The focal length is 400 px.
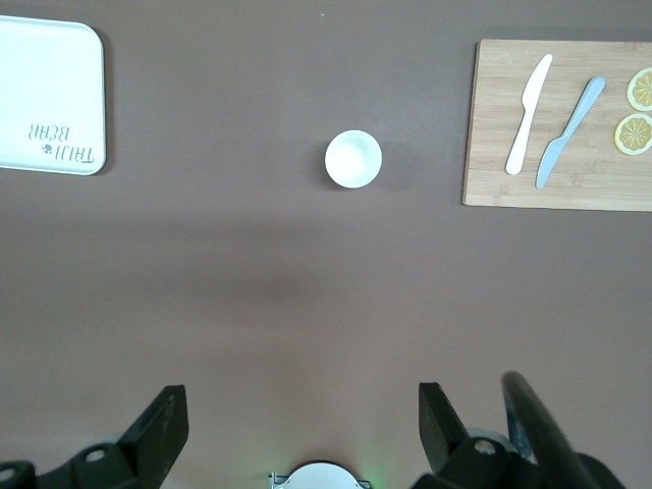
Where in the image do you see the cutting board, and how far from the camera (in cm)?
(555, 122), 57.4 cm

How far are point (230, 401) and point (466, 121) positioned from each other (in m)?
0.609

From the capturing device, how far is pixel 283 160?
0.611 meters

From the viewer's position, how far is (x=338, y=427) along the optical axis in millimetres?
700

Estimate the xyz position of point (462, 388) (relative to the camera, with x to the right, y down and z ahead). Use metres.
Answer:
(0.231, 0.246, 0.678)

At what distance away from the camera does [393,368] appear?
2.212 feet

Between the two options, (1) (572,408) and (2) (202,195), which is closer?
(2) (202,195)

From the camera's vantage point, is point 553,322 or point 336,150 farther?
point 553,322

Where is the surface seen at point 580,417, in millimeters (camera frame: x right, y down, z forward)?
(440, 299, 682)

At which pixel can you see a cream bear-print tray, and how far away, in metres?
(51,97), 0.598 metres

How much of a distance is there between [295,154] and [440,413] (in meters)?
0.529

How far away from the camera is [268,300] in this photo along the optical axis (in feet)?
2.154

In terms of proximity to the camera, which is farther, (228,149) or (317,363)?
(317,363)

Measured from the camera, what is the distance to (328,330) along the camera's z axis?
664 mm

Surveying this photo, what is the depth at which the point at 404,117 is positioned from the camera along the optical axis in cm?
59.3

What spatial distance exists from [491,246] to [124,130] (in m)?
0.604

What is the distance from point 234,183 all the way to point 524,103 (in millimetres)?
449

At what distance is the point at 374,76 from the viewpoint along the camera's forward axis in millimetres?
583

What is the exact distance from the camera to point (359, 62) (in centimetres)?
57.9
